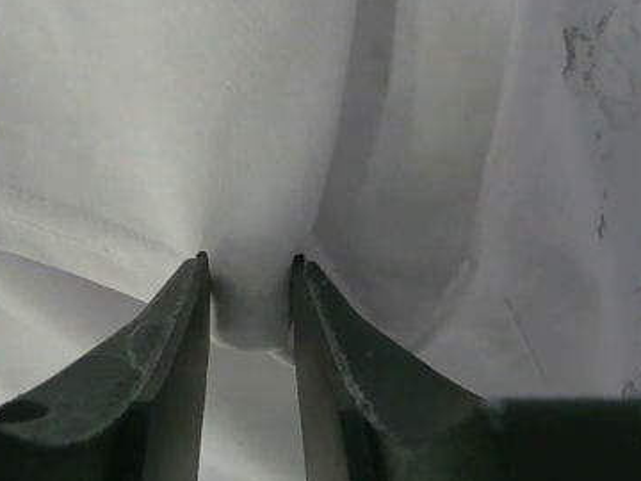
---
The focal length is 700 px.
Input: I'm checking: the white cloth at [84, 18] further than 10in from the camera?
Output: no
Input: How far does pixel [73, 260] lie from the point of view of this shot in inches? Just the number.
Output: 7.3
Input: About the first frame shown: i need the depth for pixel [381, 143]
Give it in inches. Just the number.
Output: 5.7
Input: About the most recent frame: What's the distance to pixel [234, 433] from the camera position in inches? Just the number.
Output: 7.1
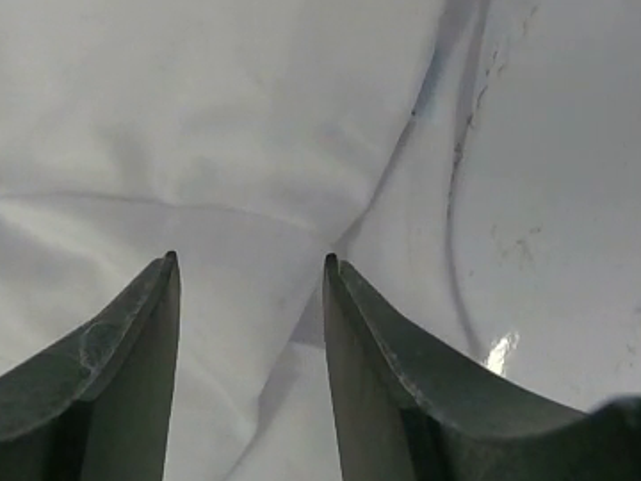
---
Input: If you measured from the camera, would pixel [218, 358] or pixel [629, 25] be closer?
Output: pixel [629, 25]
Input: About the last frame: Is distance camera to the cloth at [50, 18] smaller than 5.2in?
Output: no
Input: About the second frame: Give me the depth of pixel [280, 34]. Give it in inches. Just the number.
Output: 8.3
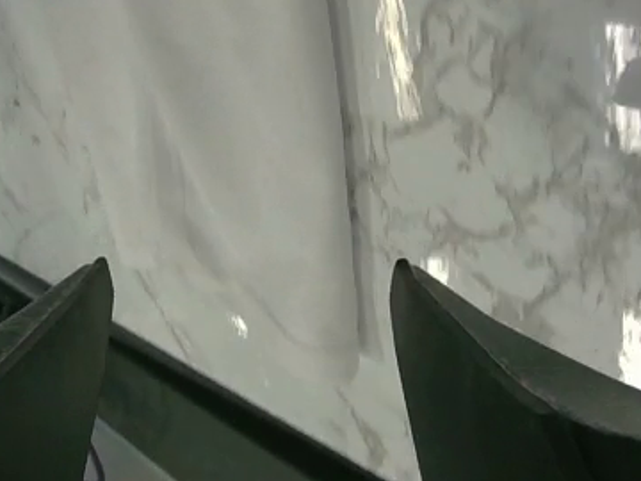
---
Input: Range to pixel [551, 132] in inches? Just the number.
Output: 6.9
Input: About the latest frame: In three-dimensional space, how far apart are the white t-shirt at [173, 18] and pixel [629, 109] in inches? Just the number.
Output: 6.6
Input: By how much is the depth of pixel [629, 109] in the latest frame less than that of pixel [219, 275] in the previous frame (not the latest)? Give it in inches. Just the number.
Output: 3.1
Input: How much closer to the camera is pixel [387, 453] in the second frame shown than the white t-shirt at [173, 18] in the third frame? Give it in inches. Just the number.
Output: 6.9
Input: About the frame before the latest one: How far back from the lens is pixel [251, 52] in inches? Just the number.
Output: 8.4
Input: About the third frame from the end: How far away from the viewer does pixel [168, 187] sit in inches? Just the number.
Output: 6.4
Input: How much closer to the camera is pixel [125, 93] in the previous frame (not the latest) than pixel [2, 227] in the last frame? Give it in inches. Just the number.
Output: 13.2
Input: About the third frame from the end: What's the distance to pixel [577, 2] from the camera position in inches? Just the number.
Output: 4.8
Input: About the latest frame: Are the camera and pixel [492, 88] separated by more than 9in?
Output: no
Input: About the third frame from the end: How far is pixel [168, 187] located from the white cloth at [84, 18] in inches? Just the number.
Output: 1.8
